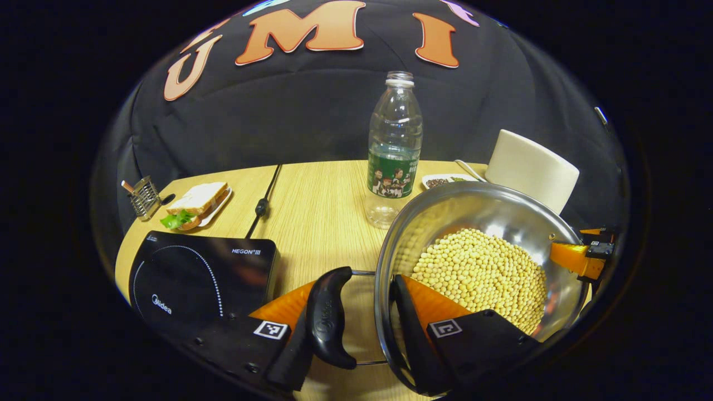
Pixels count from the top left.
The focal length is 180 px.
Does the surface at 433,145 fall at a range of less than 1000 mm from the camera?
yes
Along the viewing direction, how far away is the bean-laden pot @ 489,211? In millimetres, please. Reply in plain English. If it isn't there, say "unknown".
Roughly 190 mm.
